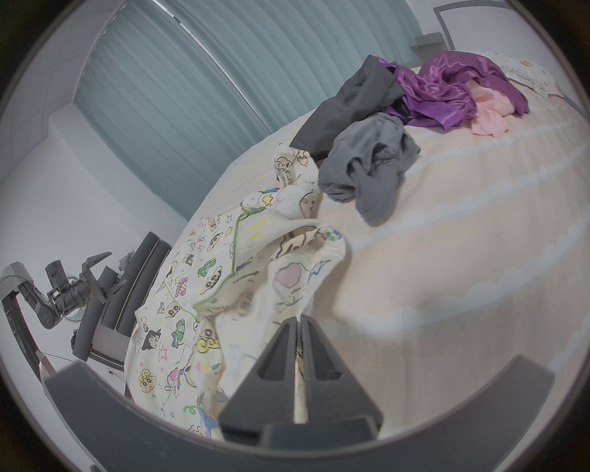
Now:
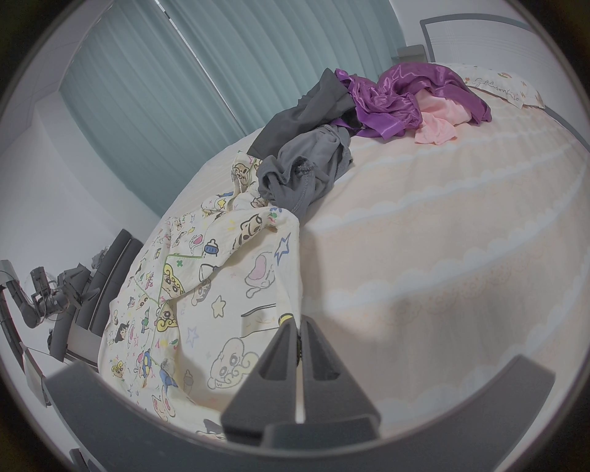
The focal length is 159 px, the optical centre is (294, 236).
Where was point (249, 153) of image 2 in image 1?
[292, 145]
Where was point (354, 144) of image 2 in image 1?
[412, 134]
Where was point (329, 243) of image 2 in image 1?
[424, 243]
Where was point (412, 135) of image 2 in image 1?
[468, 126]
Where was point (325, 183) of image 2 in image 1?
[399, 175]
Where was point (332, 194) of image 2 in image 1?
[407, 187]
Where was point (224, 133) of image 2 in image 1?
[249, 133]
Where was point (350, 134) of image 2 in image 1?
[403, 123]
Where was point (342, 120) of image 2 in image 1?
[393, 108]
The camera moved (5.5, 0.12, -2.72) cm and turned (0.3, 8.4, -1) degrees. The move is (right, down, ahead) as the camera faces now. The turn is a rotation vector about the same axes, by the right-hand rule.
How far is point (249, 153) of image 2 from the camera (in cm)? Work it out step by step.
Same point in image 1: (292, 145)
Lens distortion: too large to triangulate
Estimated depth ≈ 30.5 cm
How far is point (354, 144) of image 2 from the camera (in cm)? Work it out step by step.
Same point in image 1: (412, 134)
Lens distortion: too large to triangulate
Estimated depth ≈ 24.8 cm
